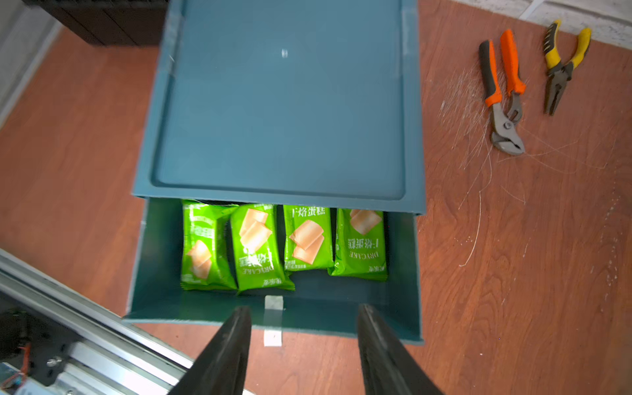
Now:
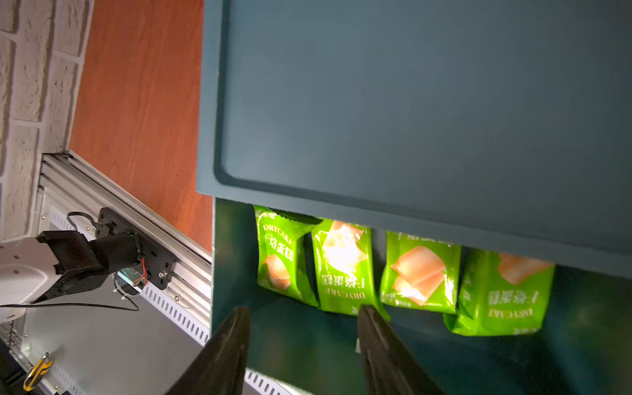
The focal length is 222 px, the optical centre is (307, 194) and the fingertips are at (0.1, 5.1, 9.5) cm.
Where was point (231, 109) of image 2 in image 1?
[169, 130]
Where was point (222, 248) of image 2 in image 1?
[150, 247]
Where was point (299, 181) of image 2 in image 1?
[216, 181]
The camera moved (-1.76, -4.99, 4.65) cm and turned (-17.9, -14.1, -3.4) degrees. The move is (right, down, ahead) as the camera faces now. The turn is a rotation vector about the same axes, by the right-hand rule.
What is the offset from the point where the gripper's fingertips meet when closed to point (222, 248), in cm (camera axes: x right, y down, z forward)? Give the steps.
In image 1: (150, 247)
Lens distortion: small
With the camera's turn undone = (150, 247) rotated by (17.9, 14.1, 3.4) degrees = (223, 168)
Disparity in y = 168 - 248 = -80 px
Pixels from centre = 168 - 194 = -26 px
Depth = (focal length × move down - pixels from centre × move ahead) / disparity = (222 × (-4.99) - (-26) × 4.65) / (-80) = (-1107.78 - (-120.9)) / (-80) = -986.88 / (-80) = 12.3 cm
Right of the camera ≈ -4.8 cm
Down from the camera ≈ 2.8 cm
From the fingertips = (right, down, depth) - fingertips = (-4.8, 2.8, 12.3) - (0.1, 5.1, 9.5) = (-4.9, -2.3, 2.8) cm
Would the fingertips close on that exact spot? no
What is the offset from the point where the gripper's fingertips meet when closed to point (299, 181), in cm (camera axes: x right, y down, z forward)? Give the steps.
In image 1: (216, 181)
Lens distortion: small
With the camera's turn undone = (216, 181) rotated by (17.9, 14.1, 3.4) degrees = (274, 107)
Disparity in y = 107 - 181 = -74 px
Pixels from centre = 107 - 194 = -87 px
Depth = (focal length × move down - pixels from centre × move ahead) / disparity = (222 × (-4.99) - (-87) × 4.65) / (-74) = (-1107.78 - (-404.55)) / (-74) = -703.23 / (-74) = 9.5 cm
Right of the camera = (x - centre x) × depth / focal length = (299 - 307) × 9.5 / 222 = -0.3 cm
Down from the camera = (y - centre y) × depth / focal length = (181 - 194) × 9.5 / 222 = -0.6 cm
From the fingertips = (right, down, depth) - fingertips = (-0.3, -0.6, 9.5) - (0.1, 5.1, 9.5) = (-0.4, -5.7, 0.0) cm
Would the fingertips close on that exact spot? no
